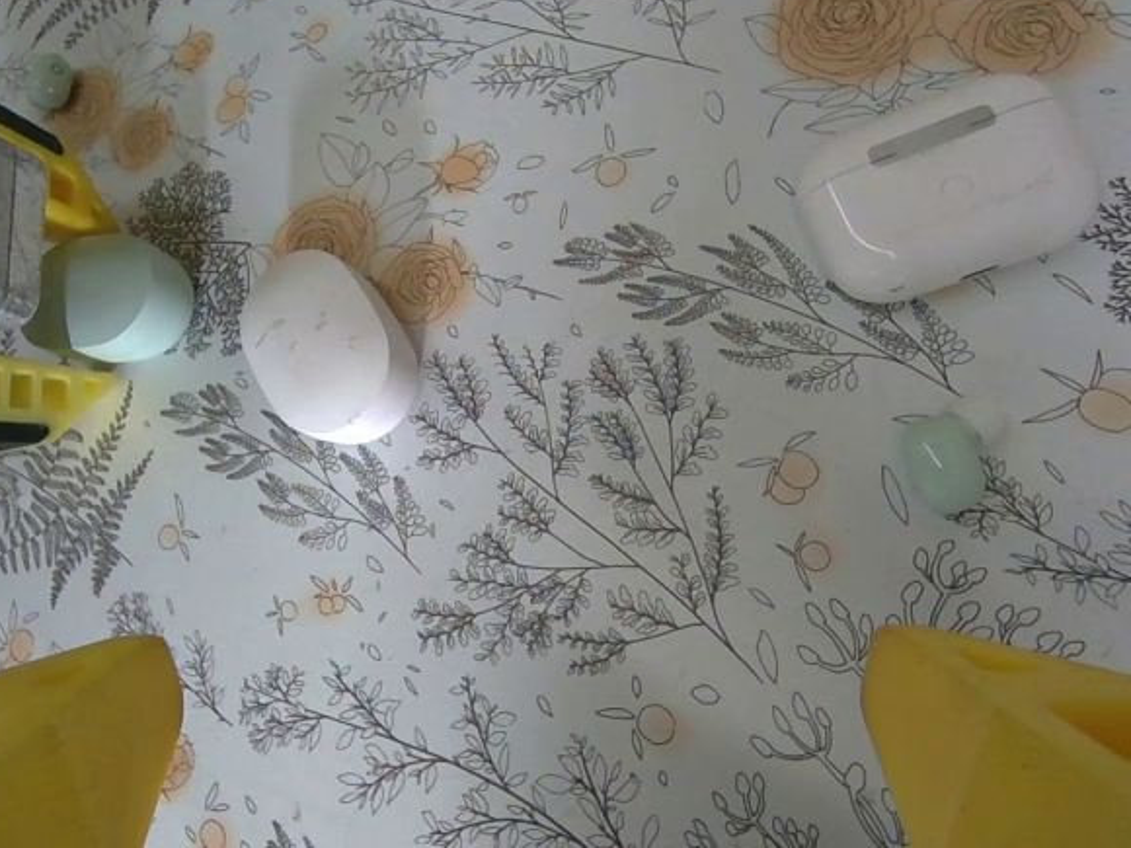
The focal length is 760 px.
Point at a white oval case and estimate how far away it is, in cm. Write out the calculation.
Position in the image: (334, 347)
Endpoints: (270, 266), (382, 435)
Apparent span = √((382 - 270)² + (435 - 266)²) = 203 px
True span ≈ 6.0 cm
Distance = focal length · true span / apparent span = 760 · 6.0 / 203 = 22.5 cm
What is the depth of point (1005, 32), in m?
0.19
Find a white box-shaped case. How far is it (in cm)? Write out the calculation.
Position in the image: (946, 186)
Endpoints: (913, 105), (983, 270)
Apparent span = √((983 - 913)² + (270 - 105)²) = 179 px
True span ≈ 4.2 cm
Distance = focal length · true span / apparent span = 760 · 4.2 / 179 = 17.8 cm
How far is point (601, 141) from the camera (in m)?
0.23
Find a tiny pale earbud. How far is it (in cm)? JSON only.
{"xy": [940, 464], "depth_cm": 17.0}
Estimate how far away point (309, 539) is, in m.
0.23
